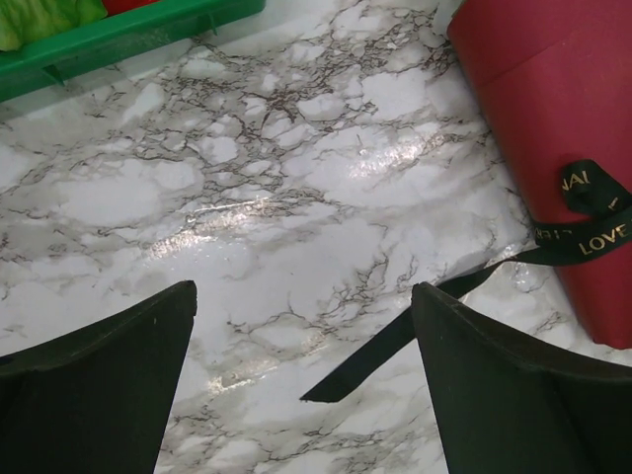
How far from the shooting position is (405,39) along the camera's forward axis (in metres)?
0.337

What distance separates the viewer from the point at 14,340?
1.003 feet

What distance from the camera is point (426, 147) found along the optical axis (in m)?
0.342

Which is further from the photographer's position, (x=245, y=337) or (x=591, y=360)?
(x=245, y=337)

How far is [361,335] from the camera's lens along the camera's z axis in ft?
1.114

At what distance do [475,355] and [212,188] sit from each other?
271mm

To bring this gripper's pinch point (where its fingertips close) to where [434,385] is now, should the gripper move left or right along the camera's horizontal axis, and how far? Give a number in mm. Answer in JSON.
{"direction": "right", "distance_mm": 44}

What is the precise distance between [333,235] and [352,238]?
1.7 centimetres

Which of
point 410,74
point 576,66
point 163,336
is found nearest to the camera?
point 163,336

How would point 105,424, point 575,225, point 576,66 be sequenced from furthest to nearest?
point 575,225 > point 576,66 > point 105,424

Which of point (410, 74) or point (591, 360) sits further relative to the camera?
point (410, 74)

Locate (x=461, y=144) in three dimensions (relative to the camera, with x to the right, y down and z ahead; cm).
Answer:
(12.9, -8.7, 34.6)

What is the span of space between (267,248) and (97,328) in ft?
0.759

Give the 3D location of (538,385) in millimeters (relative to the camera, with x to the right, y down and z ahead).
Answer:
(38, 25, 65)

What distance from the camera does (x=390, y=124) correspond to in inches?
13.29

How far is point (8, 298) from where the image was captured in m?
0.304

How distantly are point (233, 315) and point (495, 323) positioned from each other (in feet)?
0.842

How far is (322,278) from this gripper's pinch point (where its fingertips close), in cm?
18.6

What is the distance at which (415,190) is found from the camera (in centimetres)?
34.2

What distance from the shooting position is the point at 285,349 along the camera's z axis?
1.089 ft

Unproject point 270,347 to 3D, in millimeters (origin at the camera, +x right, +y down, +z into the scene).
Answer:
(-41, 90, 330)

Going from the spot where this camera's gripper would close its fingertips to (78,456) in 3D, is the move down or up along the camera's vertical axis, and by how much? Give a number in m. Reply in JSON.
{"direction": "down", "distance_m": 0.025}

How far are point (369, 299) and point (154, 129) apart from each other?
0.230 m

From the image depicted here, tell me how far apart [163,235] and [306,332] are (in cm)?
14.5

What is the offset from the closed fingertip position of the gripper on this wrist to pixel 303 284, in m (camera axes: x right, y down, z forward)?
(-0.006, 0.018, 0.183)

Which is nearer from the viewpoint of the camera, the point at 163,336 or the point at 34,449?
the point at 34,449

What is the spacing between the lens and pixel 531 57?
27.1 cm
